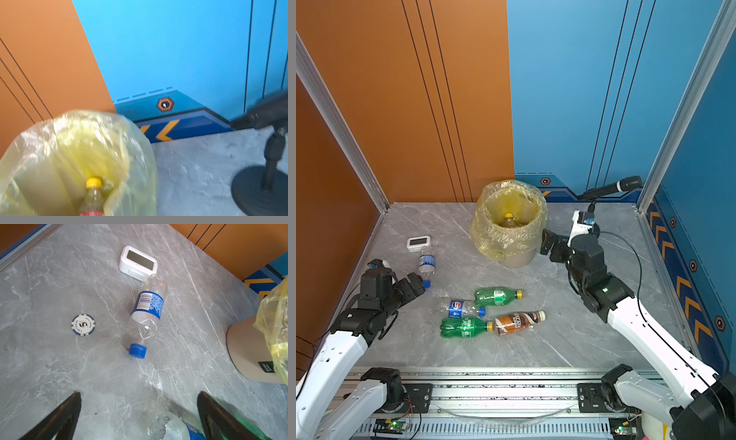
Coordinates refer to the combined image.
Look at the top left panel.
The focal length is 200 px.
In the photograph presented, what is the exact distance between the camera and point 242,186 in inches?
16.60

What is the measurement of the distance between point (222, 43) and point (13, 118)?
0.612 m

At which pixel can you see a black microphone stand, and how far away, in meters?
(268, 198), 0.392 meters

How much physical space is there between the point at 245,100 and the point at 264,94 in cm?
3.9

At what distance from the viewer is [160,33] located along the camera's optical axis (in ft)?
1.435

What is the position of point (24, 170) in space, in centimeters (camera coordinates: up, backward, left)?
(-9.3, -28.0, 19.1)

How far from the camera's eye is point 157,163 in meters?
0.534

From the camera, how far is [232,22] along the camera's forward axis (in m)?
0.430

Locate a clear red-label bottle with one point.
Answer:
(91, 211)

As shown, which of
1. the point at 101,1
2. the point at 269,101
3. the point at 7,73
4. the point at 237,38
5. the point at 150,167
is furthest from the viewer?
the point at 7,73

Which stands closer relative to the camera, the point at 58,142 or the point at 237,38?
the point at 58,142

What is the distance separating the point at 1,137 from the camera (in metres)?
0.621

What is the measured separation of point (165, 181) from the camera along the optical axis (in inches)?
19.17

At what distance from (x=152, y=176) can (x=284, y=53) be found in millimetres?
394

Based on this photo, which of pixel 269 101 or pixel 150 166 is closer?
pixel 150 166

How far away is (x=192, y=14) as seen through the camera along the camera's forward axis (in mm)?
419

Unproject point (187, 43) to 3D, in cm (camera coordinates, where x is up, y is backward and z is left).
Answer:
(12.6, -45.1, -8.7)

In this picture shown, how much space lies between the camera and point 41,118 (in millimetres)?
570

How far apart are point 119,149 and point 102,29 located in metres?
0.277
